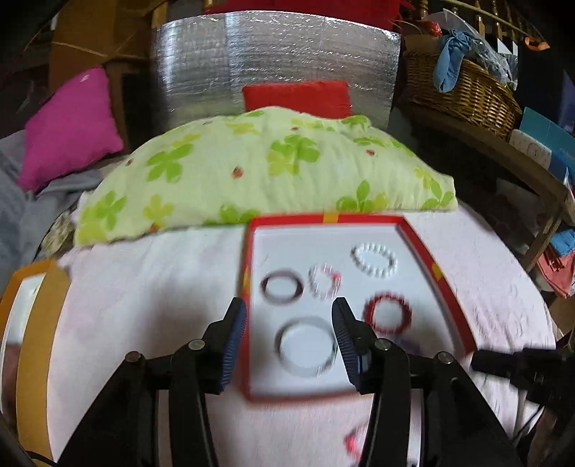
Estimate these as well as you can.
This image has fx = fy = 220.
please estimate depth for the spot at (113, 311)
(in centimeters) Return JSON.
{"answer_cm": 22.4}

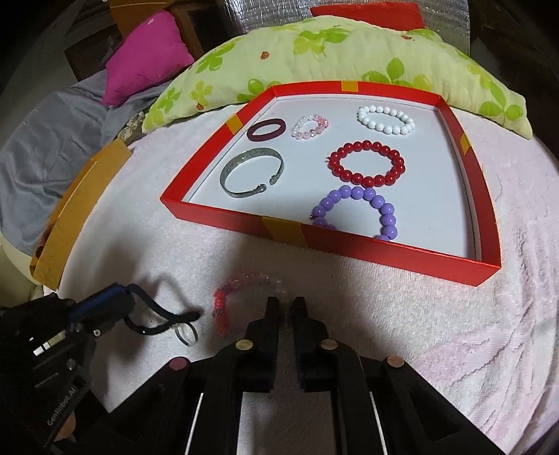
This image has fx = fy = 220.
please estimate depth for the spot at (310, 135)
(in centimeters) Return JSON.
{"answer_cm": 20.6}

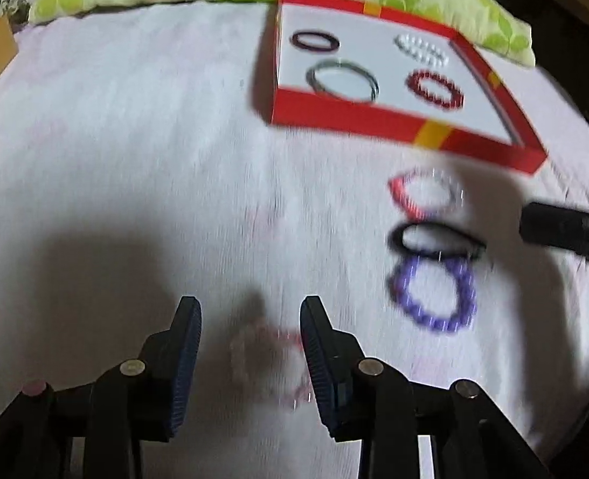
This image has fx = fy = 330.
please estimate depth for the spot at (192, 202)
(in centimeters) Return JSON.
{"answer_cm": 18.8}

